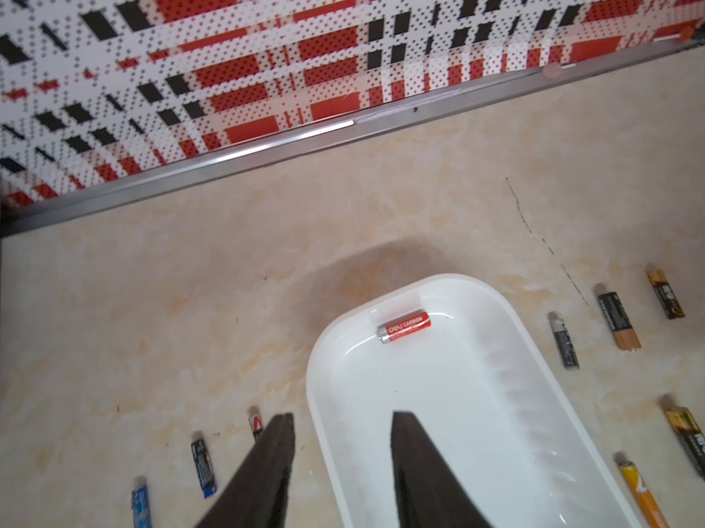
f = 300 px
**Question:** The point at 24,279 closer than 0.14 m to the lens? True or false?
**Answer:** False

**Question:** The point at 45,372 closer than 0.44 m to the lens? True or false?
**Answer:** True

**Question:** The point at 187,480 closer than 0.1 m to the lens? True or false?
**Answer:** False

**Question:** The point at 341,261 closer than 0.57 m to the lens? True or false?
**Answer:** True

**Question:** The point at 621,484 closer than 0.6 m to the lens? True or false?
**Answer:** True

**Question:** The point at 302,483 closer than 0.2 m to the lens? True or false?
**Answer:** False

